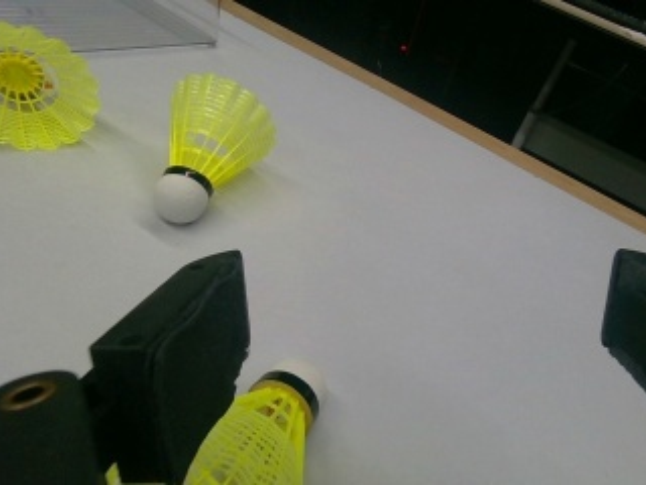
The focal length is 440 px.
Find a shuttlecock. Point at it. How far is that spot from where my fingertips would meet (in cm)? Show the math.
Where the fingertips would meet: at (421, 276), depth: about 11.2 cm
Shuttlecock: at (223, 126), depth: about 24.6 cm
Ahead = object depth - fingertip depth = 24.6 - 11.2 = 13.4 cm
Right of the fingertips: about -10.1 cm
Down from the fingertips: about -7.5 cm
Straight-line distance = sqrt(ahead^2 + right^2 + down^2) = sqrt(13.4^2 + (-10.1)^2 + (-7.5)^2) = 18.4 cm
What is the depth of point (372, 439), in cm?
17.8
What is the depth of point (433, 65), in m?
1.778
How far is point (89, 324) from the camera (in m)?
0.178
